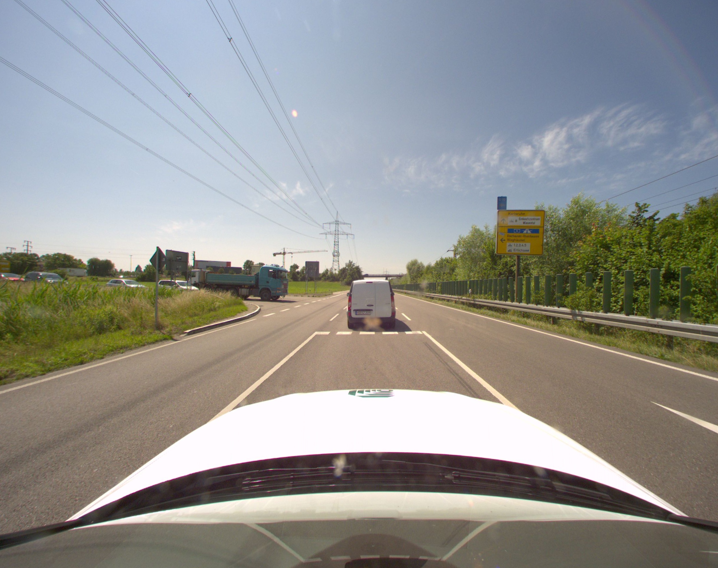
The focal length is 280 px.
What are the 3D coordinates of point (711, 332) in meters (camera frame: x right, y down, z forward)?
(6.88, 0.95, 5.16)

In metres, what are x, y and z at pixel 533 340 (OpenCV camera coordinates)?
(4.73, 1.53, 7.33)

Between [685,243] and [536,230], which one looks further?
[536,230]

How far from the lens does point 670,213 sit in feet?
32.3

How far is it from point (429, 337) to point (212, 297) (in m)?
13.4

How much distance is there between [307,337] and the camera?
832 centimetres

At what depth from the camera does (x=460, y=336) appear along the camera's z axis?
26.8 feet

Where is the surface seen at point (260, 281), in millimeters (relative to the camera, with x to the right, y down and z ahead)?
(-9417, -247, 26548)

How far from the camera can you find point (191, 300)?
14.6 m

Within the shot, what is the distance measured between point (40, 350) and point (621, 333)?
15.1 m

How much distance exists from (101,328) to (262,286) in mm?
17465

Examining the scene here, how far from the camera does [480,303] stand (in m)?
16.5

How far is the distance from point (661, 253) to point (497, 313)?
619 centimetres

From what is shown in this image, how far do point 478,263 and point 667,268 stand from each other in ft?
53.7

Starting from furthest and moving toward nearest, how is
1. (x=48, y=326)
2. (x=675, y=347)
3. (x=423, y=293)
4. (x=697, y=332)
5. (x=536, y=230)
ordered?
(x=423, y=293), (x=536, y=230), (x=48, y=326), (x=675, y=347), (x=697, y=332)

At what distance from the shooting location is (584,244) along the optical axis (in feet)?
40.4

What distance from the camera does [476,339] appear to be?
25.0 feet

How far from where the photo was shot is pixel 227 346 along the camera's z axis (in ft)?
24.0

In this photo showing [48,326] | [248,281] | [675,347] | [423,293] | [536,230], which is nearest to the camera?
[675,347]

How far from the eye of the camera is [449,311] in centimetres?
1599

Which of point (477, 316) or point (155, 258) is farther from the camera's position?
point (477, 316)

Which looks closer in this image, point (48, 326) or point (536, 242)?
point (48, 326)

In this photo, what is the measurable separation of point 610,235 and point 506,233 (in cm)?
450
